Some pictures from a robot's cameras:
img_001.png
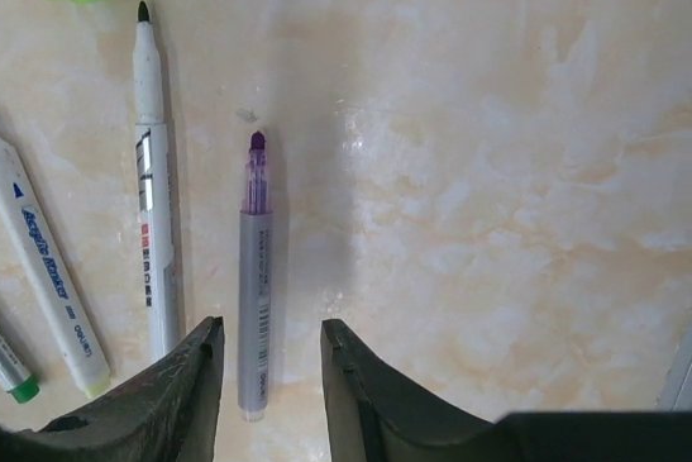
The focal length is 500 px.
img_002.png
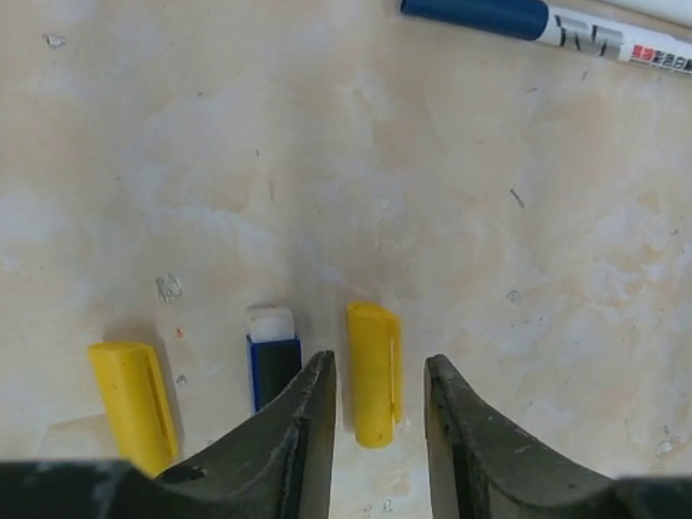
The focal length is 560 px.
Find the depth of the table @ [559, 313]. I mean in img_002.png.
Approximately 0.187 m
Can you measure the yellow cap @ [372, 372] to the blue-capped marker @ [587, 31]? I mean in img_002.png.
Approximately 0.116 m
